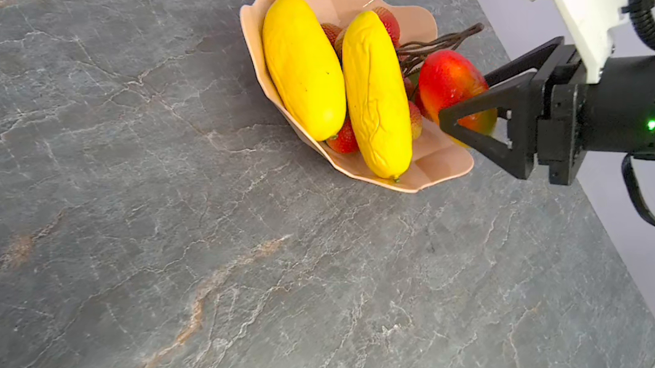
**Question:** How wide does the hand have to open to take the smooth yellow fruit at pixel (297, 50)? Measure in mm.
**Answer:** 54 mm

**Question:** distance camera the smooth yellow fruit at pixel (297, 50)
Measure in mm.
**Answer:** 332 mm

**Question:** What is the maximum extent of the smooth yellow fruit at pixel (297, 50)? Measure in mm.
**Answer:** 113 mm

